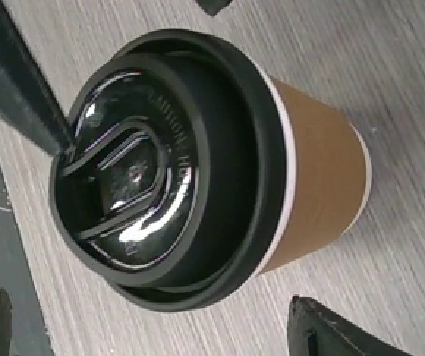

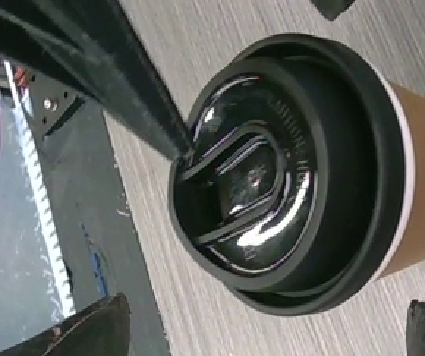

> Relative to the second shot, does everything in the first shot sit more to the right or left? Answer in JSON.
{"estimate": "left"}
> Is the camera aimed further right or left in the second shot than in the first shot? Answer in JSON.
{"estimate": "left"}
